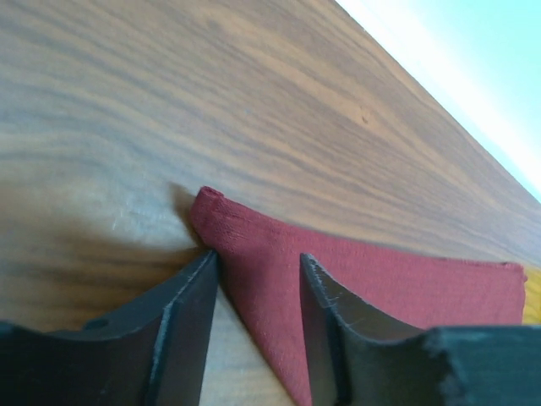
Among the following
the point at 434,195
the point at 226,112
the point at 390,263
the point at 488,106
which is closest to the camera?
the point at 226,112

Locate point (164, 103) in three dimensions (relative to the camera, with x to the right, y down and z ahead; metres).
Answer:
(-0.047, -0.043, 0.137)

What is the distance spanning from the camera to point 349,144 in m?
0.212

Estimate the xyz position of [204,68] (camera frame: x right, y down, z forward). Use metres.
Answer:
(-0.032, -0.062, 0.148)

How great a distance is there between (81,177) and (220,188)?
57 millimetres

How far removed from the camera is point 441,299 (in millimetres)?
295

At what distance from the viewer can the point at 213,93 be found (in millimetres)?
151

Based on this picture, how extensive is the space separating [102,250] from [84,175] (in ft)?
0.094

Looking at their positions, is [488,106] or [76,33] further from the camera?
[488,106]

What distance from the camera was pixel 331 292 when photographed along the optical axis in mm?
97

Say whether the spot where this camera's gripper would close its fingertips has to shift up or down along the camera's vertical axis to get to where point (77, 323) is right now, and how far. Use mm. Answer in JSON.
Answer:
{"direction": "down", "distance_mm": 19}

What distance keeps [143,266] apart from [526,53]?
32.3 cm

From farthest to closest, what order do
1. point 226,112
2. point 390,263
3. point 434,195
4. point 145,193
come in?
point 434,195 → point 390,263 → point 226,112 → point 145,193

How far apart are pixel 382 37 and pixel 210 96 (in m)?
0.152

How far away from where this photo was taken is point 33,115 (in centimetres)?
11.0

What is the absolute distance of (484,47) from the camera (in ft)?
0.870

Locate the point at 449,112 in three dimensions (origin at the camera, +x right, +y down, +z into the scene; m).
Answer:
(0.159, -0.085, 0.300)

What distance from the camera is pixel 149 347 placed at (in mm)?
62

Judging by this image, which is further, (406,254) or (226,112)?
(406,254)

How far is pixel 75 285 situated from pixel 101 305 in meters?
0.012

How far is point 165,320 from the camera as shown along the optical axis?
7.6 cm

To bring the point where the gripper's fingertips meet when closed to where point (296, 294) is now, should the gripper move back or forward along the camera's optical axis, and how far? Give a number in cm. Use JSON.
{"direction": "forward", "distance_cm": 3.5}

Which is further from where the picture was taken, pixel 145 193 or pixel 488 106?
pixel 488 106

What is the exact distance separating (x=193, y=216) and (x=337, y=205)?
97 millimetres

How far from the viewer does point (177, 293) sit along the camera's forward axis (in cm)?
9.5

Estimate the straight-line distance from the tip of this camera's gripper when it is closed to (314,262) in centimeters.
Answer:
3.0

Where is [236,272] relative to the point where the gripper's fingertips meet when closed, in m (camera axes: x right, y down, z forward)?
(-0.011, 0.008, 0.010)
